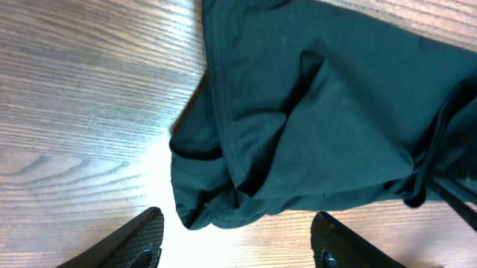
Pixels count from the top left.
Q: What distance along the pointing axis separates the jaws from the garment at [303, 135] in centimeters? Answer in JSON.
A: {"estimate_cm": 12.8}
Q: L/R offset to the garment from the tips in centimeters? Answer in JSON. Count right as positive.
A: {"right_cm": 5.9}
